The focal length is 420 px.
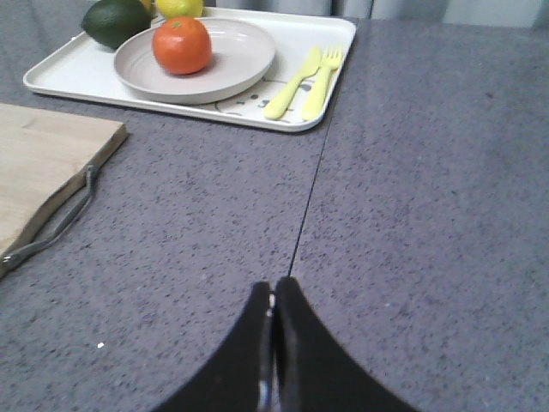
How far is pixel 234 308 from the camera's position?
300 mm

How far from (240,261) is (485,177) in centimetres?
24.1

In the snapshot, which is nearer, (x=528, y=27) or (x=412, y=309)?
(x=412, y=309)

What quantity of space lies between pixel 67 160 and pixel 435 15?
556mm

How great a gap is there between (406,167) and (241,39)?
1.046ft

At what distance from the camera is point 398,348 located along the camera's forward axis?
0.278 metres

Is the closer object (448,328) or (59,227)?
(448,328)

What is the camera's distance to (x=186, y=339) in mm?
285

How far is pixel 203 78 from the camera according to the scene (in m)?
0.527

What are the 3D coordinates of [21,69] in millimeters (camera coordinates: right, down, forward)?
(-328, -165, 559)

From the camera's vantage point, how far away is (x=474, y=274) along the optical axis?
0.317m

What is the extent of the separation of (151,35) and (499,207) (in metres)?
0.468

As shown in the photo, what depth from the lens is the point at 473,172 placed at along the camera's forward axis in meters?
0.397

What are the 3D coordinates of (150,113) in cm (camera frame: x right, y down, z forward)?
(-13.8, -9.4, 48.3)

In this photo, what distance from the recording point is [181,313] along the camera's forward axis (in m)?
0.299

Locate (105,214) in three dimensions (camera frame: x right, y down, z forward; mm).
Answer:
(-145, 16, 370)

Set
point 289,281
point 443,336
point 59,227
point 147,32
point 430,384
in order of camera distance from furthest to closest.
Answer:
point 147,32 → point 59,227 → point 443,336 → point 430,384 → point 289,281

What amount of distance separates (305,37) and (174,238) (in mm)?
387

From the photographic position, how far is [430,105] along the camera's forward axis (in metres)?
0.481

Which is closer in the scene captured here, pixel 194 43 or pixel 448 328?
pixel 448 328

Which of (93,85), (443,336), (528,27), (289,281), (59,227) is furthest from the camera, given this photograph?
(528,27)

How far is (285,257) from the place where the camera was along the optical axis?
0.330m

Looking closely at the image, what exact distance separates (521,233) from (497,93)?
219 millimetres
